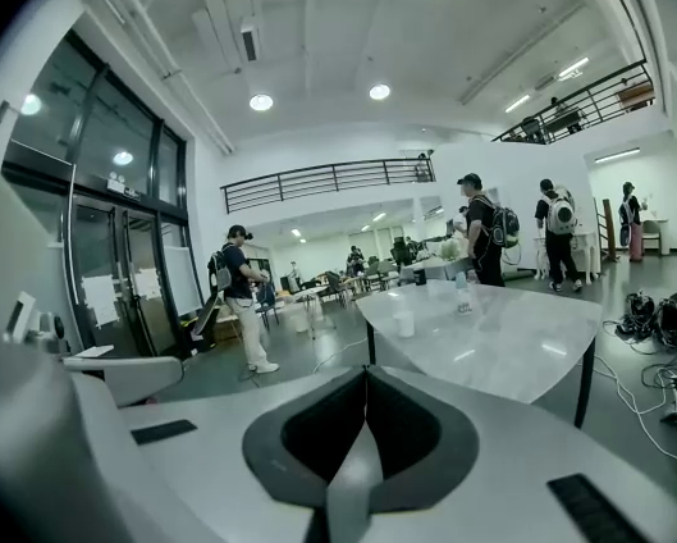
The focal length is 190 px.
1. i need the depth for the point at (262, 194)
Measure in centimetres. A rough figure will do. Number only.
485
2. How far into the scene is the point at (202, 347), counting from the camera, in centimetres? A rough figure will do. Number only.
320
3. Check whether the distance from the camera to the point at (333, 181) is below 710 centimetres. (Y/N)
Y
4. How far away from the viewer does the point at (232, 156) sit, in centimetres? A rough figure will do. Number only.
463
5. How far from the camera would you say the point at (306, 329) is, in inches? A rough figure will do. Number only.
129
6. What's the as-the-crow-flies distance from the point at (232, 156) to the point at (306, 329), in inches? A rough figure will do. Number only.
194
